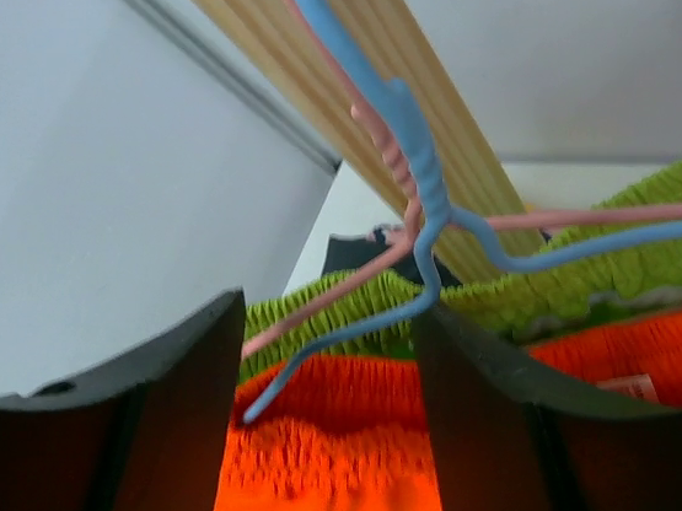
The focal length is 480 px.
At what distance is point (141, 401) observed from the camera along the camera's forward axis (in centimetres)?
7.3

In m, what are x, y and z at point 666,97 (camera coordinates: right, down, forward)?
(0.305, -0.148, 0.458)

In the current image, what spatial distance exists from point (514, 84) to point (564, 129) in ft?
0.300

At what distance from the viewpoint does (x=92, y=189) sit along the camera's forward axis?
67.5cm

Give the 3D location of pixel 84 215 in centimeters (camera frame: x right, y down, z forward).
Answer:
(-36.6, -5.7, 67.1)

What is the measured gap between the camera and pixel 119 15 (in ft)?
2.203

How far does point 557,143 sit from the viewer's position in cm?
59.2

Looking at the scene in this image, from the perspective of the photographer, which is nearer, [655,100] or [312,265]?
[655,100]

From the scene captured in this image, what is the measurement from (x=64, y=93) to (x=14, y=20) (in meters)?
0.097

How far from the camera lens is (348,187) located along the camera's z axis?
3.091 feet

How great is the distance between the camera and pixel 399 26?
0.166 meters

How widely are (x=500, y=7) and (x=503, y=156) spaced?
258mm

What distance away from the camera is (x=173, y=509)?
3.01 inches

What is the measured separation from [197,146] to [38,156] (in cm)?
23.1

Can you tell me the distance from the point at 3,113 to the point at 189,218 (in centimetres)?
28.7

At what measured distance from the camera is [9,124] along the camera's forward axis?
1.964ft

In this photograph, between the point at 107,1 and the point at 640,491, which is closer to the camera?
the point at 640,491

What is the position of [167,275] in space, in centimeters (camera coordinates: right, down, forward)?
(-28.0, 3.3, 76.8)

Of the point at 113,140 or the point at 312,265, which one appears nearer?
the point at 113,140

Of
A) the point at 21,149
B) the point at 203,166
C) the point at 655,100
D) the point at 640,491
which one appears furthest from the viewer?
the point at 203,166

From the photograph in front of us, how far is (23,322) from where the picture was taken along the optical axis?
0.634m

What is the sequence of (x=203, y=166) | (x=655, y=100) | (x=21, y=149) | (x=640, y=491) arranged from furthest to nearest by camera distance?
(x=203, y=166) > (x=21, y=149) > (x=655, y=100) > (x=640, y=491)
